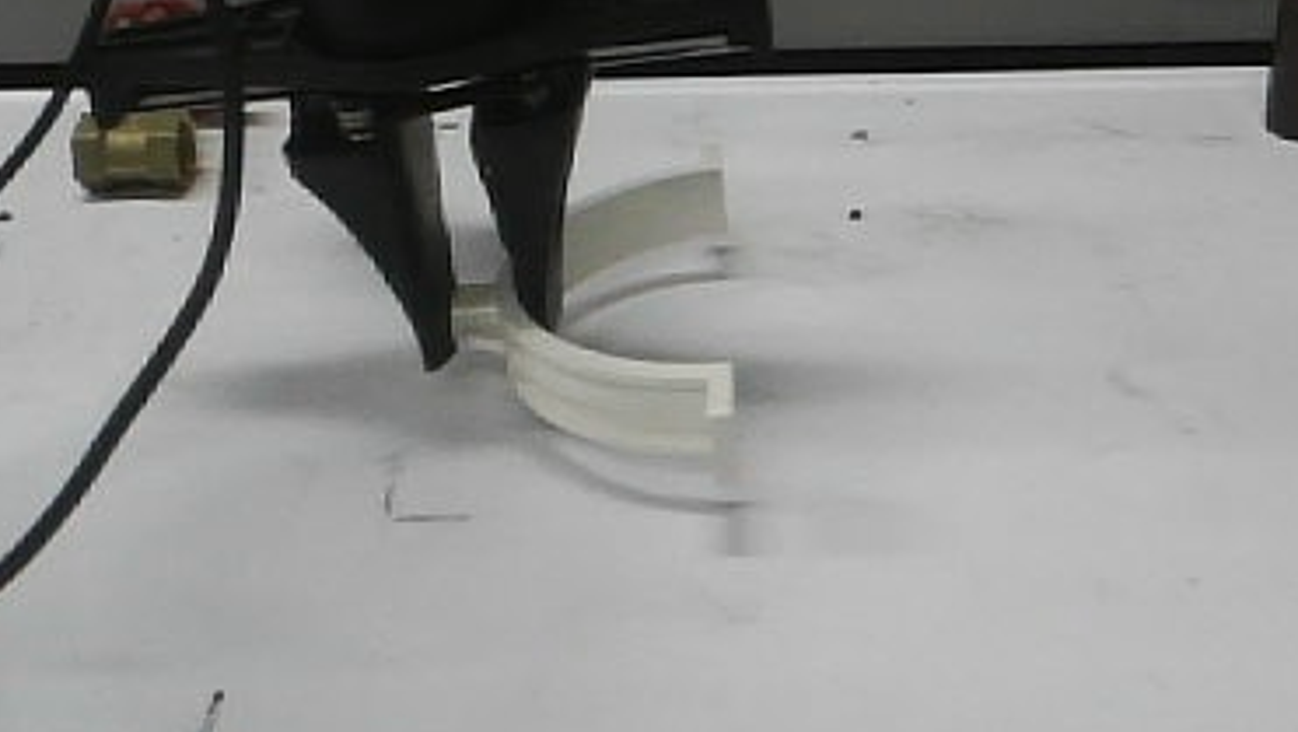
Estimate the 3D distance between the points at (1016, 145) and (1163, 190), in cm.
5.9
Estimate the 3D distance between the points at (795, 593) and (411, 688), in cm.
8.4
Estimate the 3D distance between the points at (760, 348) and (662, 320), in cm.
3.3
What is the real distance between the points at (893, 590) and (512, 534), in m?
0.089
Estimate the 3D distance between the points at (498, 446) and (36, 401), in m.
0.127
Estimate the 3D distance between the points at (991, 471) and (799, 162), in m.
0.194
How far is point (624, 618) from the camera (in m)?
0.370
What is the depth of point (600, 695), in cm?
34.8
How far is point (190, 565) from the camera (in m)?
0.388
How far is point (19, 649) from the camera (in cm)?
36.2
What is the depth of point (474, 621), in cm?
36.8
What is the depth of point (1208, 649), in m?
0.358
